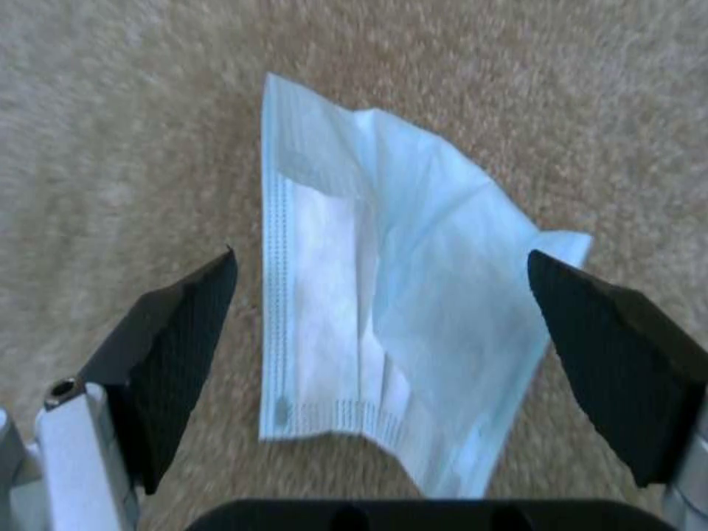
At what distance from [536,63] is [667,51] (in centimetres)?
6.4

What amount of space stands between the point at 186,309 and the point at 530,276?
113 mm

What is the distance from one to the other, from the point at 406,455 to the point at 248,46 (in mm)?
156

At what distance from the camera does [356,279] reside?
0.151 m

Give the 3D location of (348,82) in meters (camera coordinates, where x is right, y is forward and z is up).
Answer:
(-0.003, 0.166, 0.064)

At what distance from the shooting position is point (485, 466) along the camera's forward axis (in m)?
0.141

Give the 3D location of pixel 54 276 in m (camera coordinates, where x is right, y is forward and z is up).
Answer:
(-0.128, 0.151, -0.003)

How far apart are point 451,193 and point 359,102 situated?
52mm

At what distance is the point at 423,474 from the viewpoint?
14.0cm

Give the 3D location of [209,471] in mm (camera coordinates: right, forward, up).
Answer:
(-58, 142, -61)

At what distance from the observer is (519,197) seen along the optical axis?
0.160m

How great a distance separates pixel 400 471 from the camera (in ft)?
0.463

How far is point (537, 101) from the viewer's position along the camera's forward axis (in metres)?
0.168

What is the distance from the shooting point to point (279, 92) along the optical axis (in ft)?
0.522

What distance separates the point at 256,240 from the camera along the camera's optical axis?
0.502 feet

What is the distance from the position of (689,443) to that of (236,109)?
0.568 ft

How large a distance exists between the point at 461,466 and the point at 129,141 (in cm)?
17.8

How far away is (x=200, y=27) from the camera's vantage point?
6.79 inches
